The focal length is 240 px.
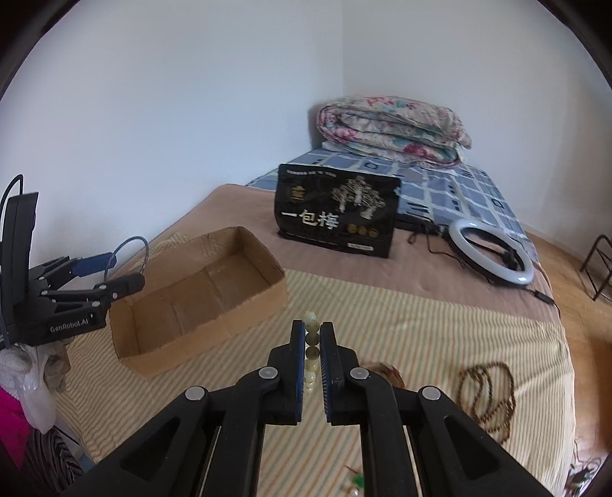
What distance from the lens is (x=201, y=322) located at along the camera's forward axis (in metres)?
0.32

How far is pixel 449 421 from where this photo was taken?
0.155 feet

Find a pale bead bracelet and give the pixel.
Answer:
[312, 340]

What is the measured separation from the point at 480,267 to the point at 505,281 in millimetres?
67

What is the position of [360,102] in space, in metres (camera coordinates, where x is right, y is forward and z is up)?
(0.240, 0.869, 0.743)

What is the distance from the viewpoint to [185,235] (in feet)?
1.62

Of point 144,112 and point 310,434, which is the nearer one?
point 310,434

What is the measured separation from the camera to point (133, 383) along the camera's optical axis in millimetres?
232

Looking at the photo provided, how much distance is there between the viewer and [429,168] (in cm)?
93.5

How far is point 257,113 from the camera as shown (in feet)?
2.26

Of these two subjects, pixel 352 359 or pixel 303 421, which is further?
pixel 303 421

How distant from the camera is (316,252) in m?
0.45

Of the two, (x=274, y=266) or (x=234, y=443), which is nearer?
(x=234, y=443)

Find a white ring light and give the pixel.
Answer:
[491,254]

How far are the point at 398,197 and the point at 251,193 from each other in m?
0.42

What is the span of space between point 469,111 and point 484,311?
139.3 centimetres

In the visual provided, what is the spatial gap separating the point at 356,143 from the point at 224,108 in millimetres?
671

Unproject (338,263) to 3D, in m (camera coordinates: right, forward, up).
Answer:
(0.056, 0.424, 0.004)

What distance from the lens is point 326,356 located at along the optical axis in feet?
0.28
